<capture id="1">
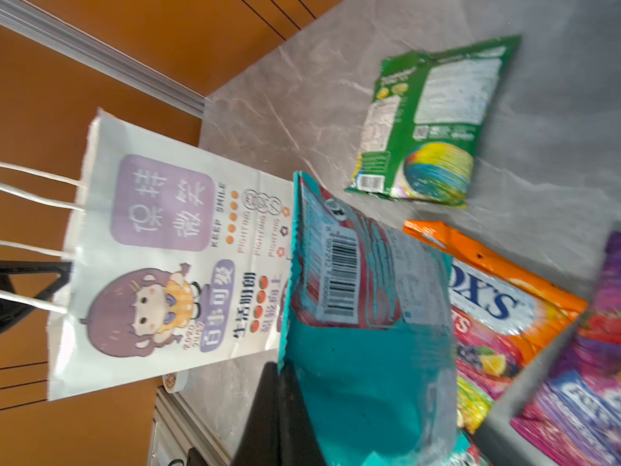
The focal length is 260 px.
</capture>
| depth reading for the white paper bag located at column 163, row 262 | 220 millimetres |
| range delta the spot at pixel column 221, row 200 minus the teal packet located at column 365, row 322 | 141 millimetres |
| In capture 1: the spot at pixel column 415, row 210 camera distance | 301 millimetres |
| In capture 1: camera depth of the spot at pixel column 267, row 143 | 483 millimetres |
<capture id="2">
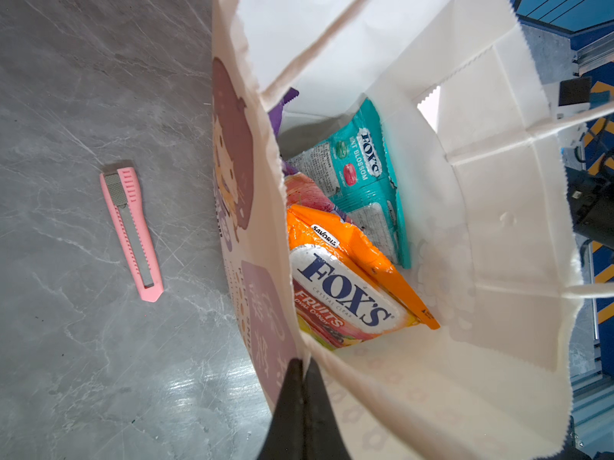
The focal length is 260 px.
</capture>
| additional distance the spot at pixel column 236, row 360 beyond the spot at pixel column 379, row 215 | 106 millimetres |
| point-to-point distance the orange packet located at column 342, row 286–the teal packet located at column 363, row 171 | 99 millimetres |
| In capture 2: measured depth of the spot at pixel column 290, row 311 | 88 millimetres |
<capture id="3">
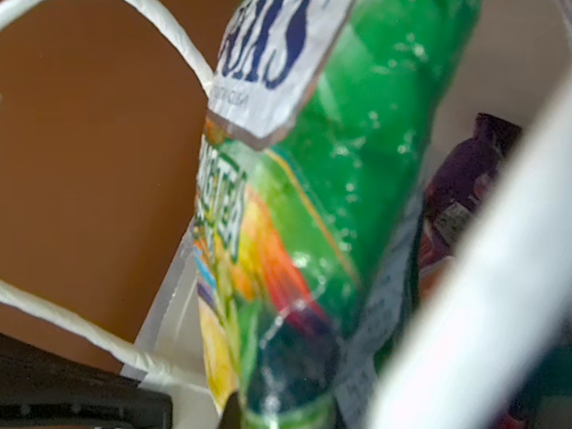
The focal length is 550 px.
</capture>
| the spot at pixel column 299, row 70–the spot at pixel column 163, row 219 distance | 571 millimetres |
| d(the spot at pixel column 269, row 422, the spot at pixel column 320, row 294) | 16 millimetres |
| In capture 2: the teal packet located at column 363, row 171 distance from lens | 223 millimetres |
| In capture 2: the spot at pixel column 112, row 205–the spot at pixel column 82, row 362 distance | 161 millimetres |
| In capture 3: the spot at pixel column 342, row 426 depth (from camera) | 82 millimetres |
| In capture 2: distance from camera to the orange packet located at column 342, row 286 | 178 millimetres |
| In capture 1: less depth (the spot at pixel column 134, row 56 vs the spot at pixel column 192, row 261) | the spot at pixel column 192, row 261 |
